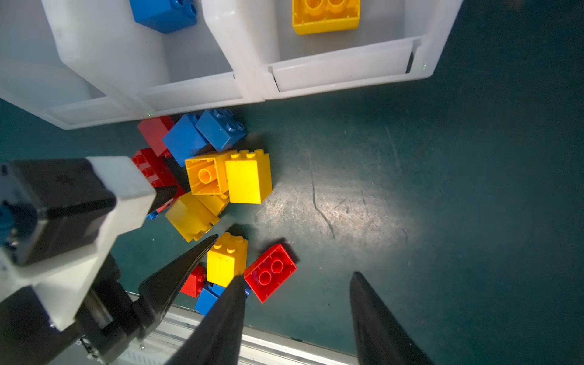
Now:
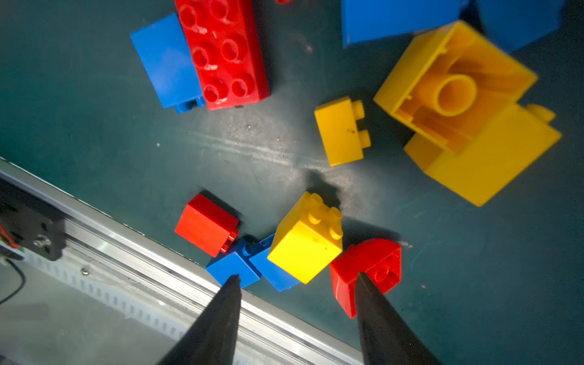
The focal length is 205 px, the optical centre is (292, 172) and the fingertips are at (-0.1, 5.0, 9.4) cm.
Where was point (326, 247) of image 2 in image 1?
[226, 259]
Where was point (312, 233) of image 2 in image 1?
[216, 254]
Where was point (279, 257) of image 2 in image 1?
[211, 277]
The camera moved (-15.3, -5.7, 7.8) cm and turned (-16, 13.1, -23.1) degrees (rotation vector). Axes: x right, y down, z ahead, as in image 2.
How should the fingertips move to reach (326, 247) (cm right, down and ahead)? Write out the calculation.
Match in image 1: (226, 259)
Lens distortion: small
Without the rotation = (226, 259) rotated by (16, -13.1, 23.1) degrees = (156, 161)
Shift in x = 156 - 326 = -170 px
Pixels from centre = 156 - 292 = -136 px
Depth = (focal length · move right - pixels from centre · move ahead) / shift = (205 · (-15.3) - (-136) · 7.8) / (-170) = (-3136.5 - (-1060.8)) / (-170) = -2075.7 / (-170) = 12.2 cm
Right of the camera ≈ 2.0 cm
Down from the camera ≈ 4.2 cm
Offset = (right, down, depth) - fingertips = (2.0, 4.2, 12.2) - (-0.1, 5.0, 9.4) = (2.1, -0.8, 2.8) cm
Between the fingers? no
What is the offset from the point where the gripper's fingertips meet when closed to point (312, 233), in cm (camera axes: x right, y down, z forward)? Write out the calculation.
Match in image 1: (216, 254)
Lens distortion: small
Without the rotation = (216, 254) rotated by (16, -13.1, 23.1) degrees = (145, 152)
Shift in x = 145 - 312 = -167 px
Pixels from centre = 145 - 292 = -147 px
Depth = (focal length · move right - pixels from centre · move ahead) / shift = (205 · (-15.3) - (-147) · 7.8) / (-167) = (-3136.5 - (-1146.6)) / (-167) = -1989.9 / (-167) = 11.9 cm
Right of the camera ≈ 1.2 cm
Down from the camera ≈ 3.3 cm
Offset = (right, down, depth) - fingertips = (1.2, 3.3, 11.9) - (-0.1, 5.0, 9.4) = (1.3, -1.7, 2.5) cm
Between the fingers? no
